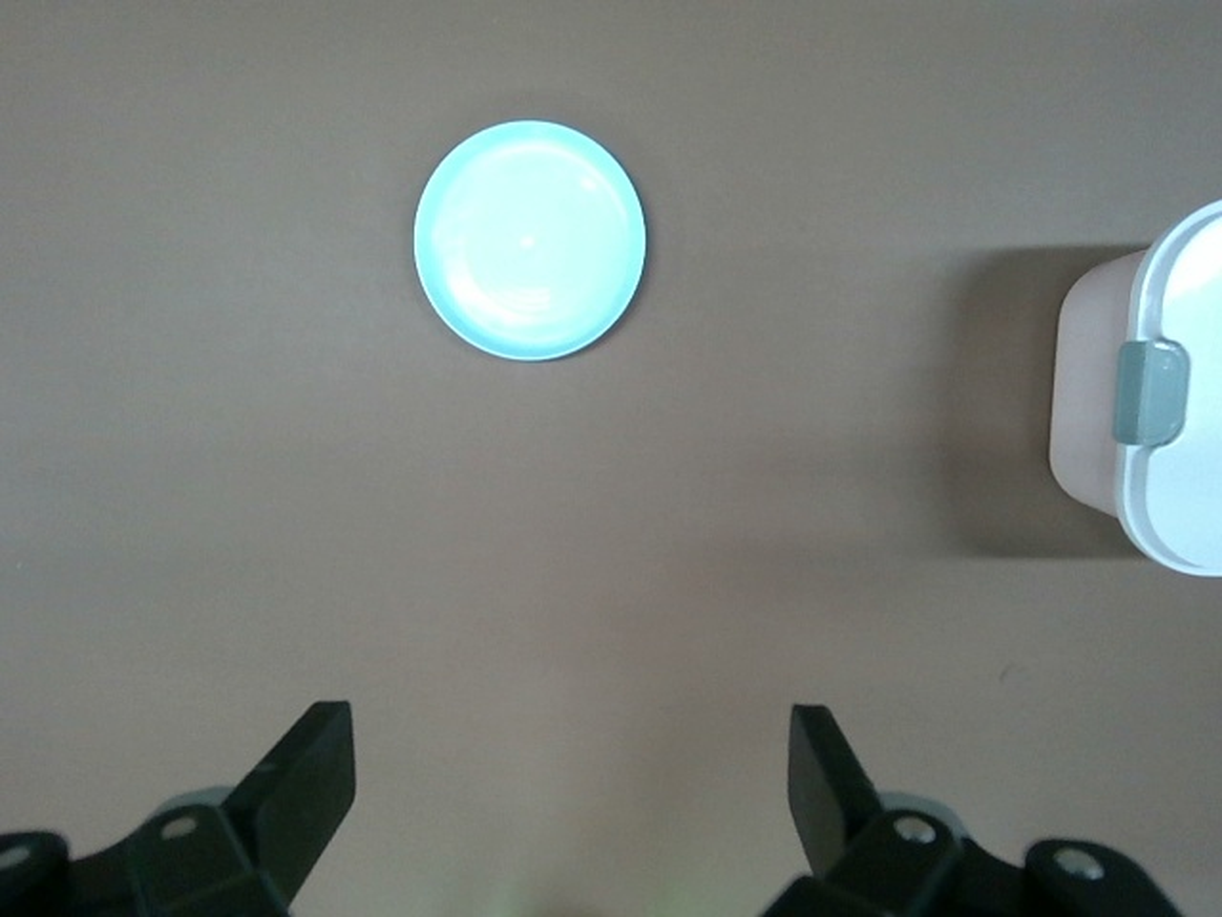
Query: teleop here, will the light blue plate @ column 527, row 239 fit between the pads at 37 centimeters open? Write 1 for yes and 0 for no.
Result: 1
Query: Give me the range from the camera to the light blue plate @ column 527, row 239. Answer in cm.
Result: 59.7 centimeters.
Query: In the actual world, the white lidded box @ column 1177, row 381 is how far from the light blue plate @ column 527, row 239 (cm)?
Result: 46.1 centimeters.
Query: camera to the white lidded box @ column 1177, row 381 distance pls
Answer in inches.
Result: 17.9 inches.
